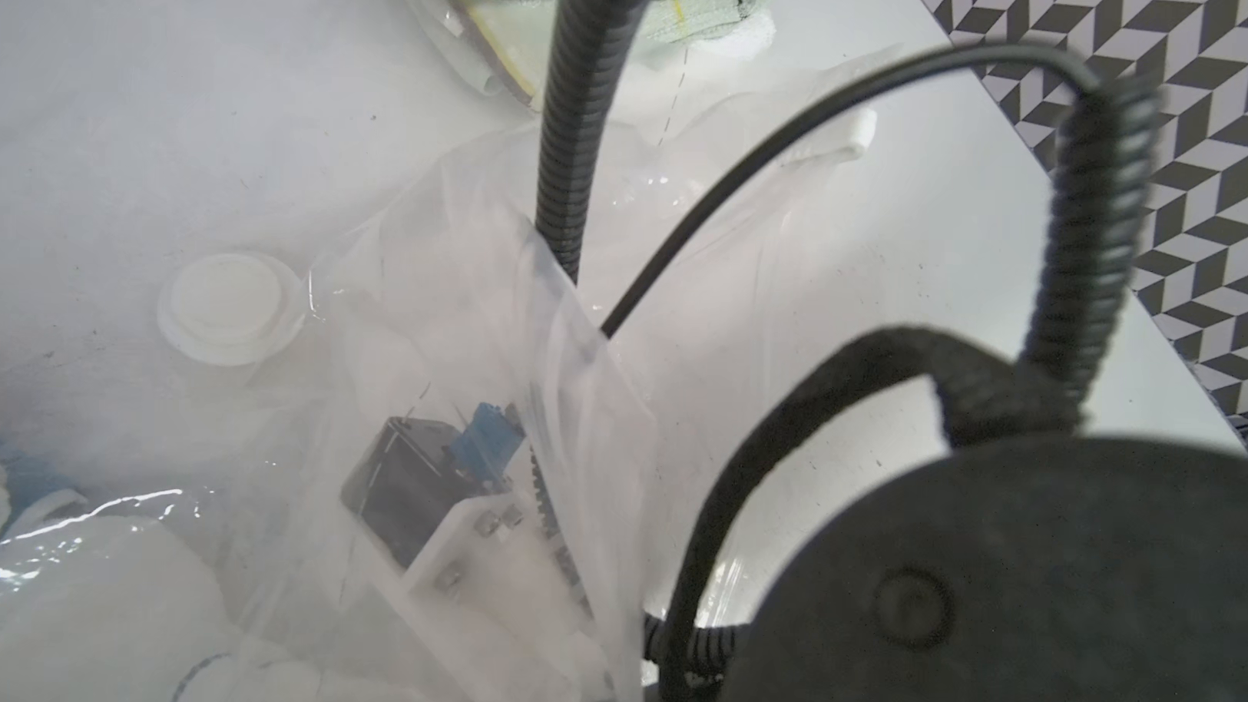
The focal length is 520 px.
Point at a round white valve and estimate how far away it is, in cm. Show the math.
Position in the image: (230, 308)
Endpoints: (224, 252), (238, 365)
Size in pixels = √((238 − 224)² + (365 − 252)²) = 114 px
Actual size ≈ 5.1 cm
Depth = focal length × actual size / size in pixels = 520 × 5.1 / 114 = 23.3 cm
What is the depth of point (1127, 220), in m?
0.064
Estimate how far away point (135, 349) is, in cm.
21.9
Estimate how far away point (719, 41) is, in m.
0.312
